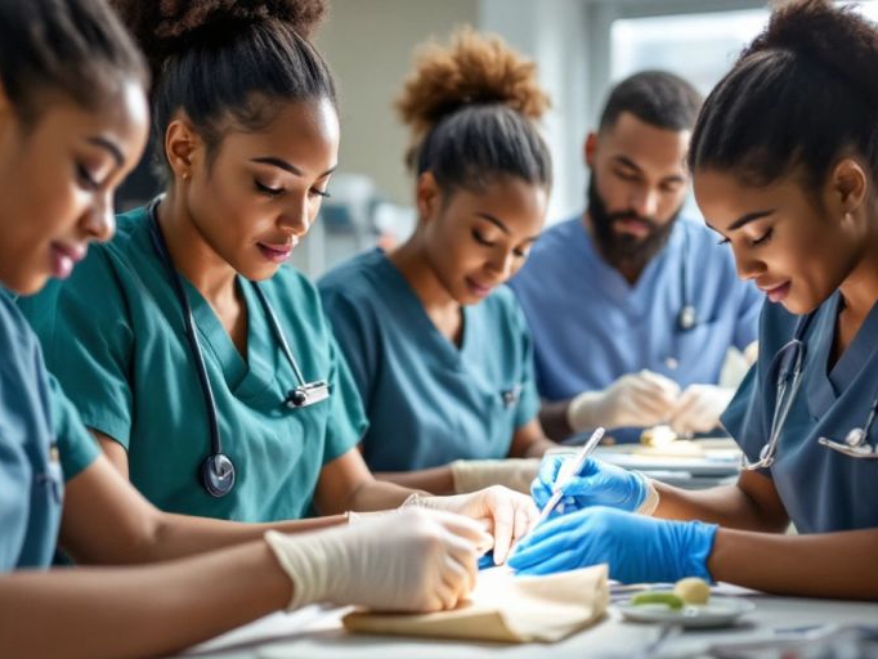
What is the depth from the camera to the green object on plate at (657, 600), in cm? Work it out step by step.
Edges: (631, 599), (684, 603)
Actual size parallel to the image plane ≈ 5.5 cm
Apparent size = √((684 - 631)² + (603 - 599)²) = 53 px
Focal length ≈ 1350 px
Depth = focal length · actual size / apparent size = 1350 · 5.5 / 53 = 140.1 cm
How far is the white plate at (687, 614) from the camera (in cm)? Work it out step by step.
Edges: (623, 618), (754, 608)
Actual size parallel to the image plane ≈ 13.2 cm
Apparent size = √((754 - 623)² + (618 - 608)²) = 131 px
Depth = focal length · actual size / apparent size = 1350 · 13.2 / 131 = 136.0 cm
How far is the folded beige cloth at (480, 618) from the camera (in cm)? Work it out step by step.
Edges: (341, 618), (607, 610)
Actual size parallel to the image plane ≈ 26.3 cm
Apparent size = √((607 - 341)² + (618 - 610)²) = 266 px
Depth = focal length · actual size / apparent size = 1350 · 26.3 / 266 = 133.5 cm
